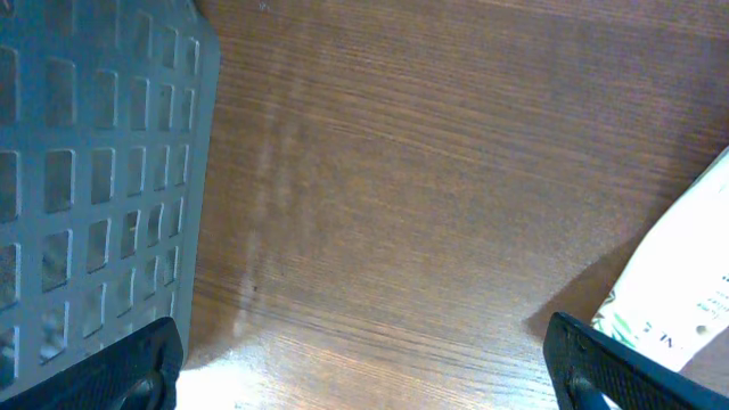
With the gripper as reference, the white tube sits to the right.
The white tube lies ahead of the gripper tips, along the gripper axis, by 12.1 centimetres.
